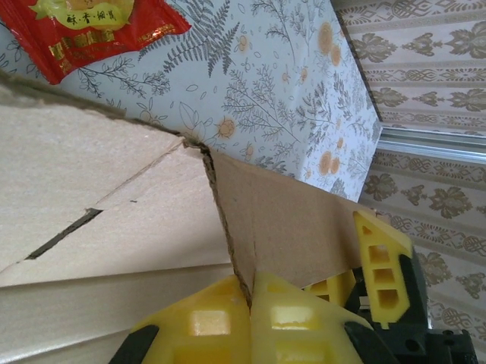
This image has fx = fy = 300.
Q1. Quick one: gripper-relative move to the red packet located at (92, 31), all three components (millimeters)?
A1. The fingertips need to go 88 mm left, 76 mm up and 115 mm forward.

